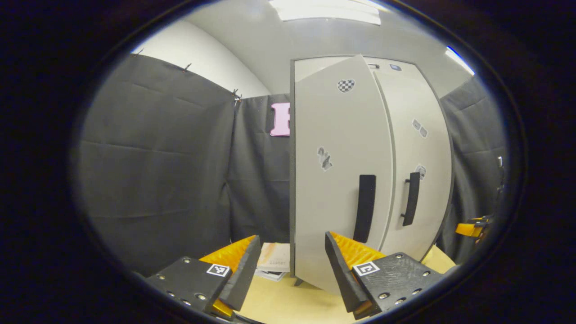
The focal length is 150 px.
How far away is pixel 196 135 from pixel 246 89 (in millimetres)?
1671

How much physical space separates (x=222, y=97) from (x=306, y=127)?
1.194 m

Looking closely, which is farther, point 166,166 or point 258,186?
point 258,186

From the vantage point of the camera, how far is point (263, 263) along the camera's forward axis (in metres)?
0.614

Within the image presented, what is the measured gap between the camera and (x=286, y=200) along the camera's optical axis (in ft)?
3.530

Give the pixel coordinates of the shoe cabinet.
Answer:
(306, 65)

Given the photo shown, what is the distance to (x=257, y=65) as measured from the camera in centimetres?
203.2

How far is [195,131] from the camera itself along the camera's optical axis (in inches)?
35.29

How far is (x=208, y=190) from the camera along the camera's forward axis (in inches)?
38.05

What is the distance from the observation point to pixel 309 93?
42.4 centimetres

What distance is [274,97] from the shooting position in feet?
4.084

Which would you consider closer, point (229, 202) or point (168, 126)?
point (168, 126)

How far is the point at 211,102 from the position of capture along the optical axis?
1.044m

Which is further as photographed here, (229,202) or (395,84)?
(229,202)

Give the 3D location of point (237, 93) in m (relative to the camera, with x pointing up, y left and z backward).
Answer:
(0.913, 0.583, -1.397)

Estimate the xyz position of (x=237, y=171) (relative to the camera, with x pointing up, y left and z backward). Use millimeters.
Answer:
(-77, 438, -1195)

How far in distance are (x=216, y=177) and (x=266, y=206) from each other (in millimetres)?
489

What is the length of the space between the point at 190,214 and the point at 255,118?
1067 millimetres
